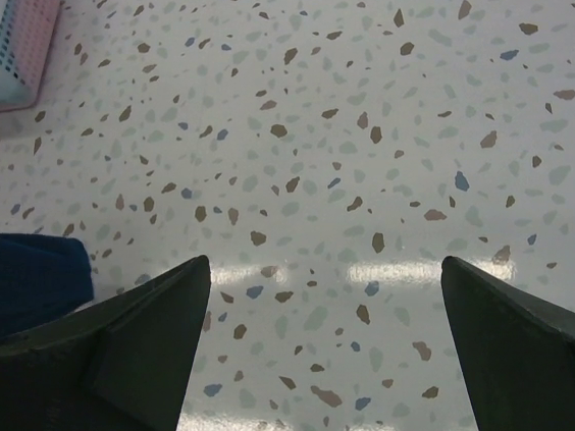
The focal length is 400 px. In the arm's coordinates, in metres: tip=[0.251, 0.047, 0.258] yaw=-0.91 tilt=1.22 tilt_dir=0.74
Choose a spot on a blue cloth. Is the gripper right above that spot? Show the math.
Blue cloth: pixel (42, 272)
Spot straight below the gripper: (385, 318)
Offset right in the image ≈ -0.291 m
Offset up in the image ≈ 0.034 m
Image right, in the arm's axes = (cos(yaw), sin(yaw)) = (cos(-0.91), sin(-0.91)) = (0.614, -0.790)
Image up, in the arm's axes = (-sin(yaw), cos(yaw)) = (0.790, 0.614)
Move = offset right × image right + offset up × image up = -0.291 × (0.614, -0.790) + 0.034 × (0.790, 0.614) = (-0.152, 0.251) m
Goal = tip + move = (0.251, 0.047) + (-0.152, 0.251) = (0.099, 0.298) m
Distance to move = √((-0.152)² + 0.251²) = 0.293 m
Lined up (within 0.02 m)? 0.293 ≥ 0.02, so no
